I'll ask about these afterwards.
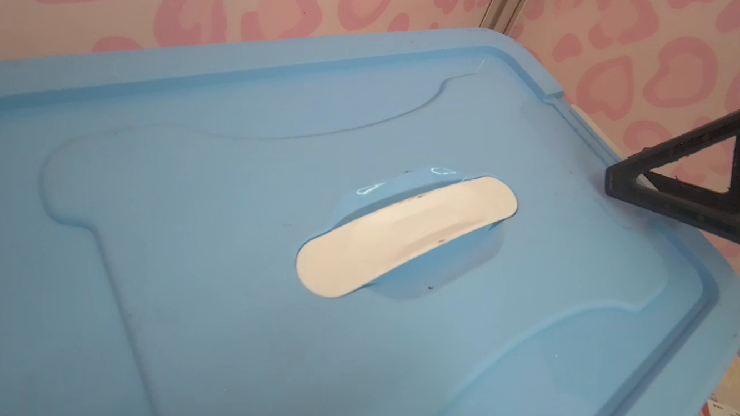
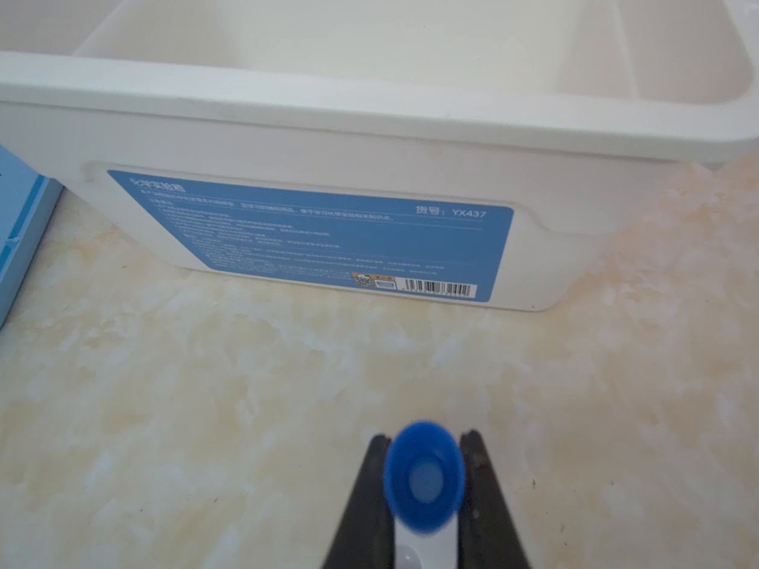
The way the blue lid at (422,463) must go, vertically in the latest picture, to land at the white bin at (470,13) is up.
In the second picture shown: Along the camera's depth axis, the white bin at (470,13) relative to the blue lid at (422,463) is farther.
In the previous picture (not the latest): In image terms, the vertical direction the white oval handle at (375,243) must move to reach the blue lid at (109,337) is down.
